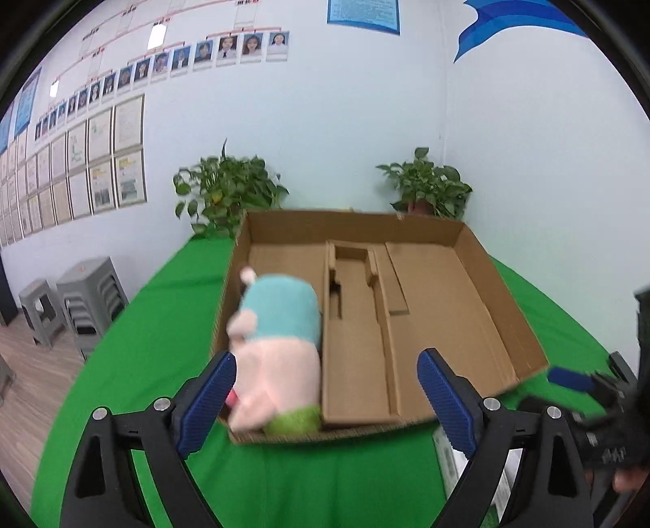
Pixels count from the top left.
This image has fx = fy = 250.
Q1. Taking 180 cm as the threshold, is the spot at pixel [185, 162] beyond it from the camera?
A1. No

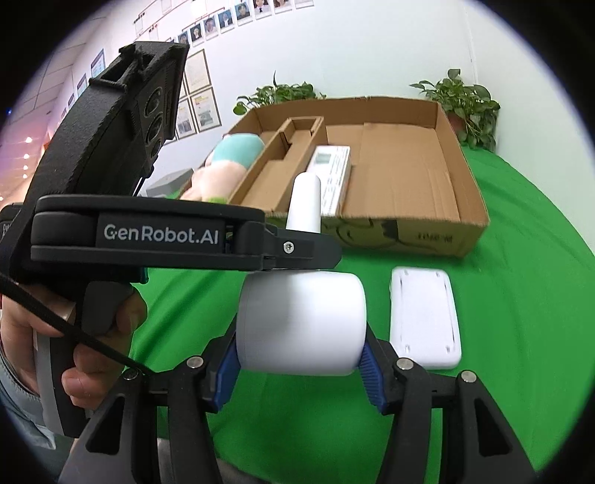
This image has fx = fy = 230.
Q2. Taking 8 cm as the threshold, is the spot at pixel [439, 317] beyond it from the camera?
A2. Yes

